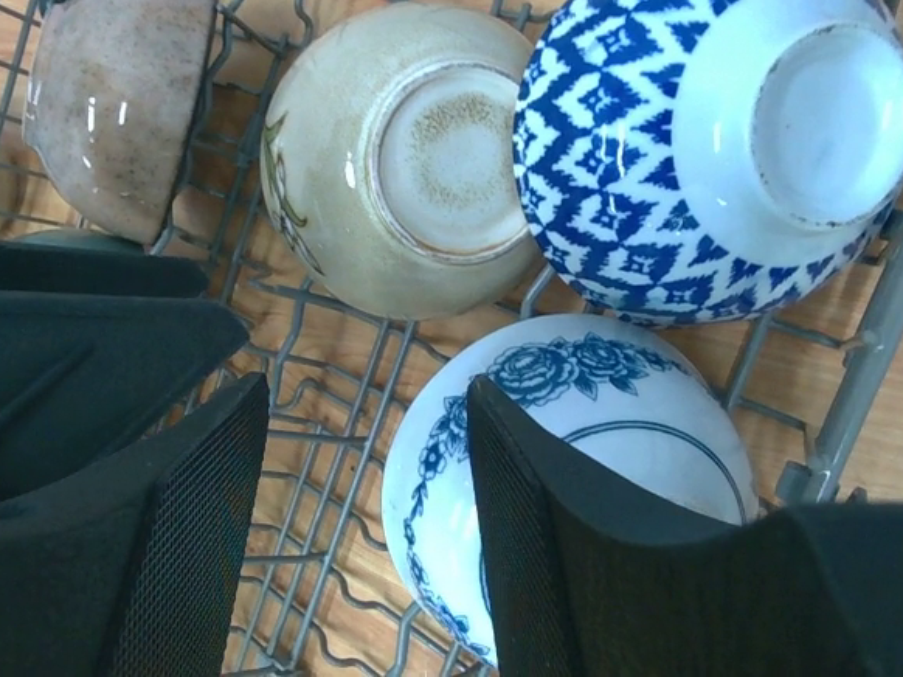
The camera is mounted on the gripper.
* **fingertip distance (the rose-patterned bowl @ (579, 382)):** 6 centimeters
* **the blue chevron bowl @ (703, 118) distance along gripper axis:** 5 centimeters
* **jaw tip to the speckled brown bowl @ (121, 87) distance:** 19 centimeters
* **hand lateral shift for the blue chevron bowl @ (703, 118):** right: 8 centimeters
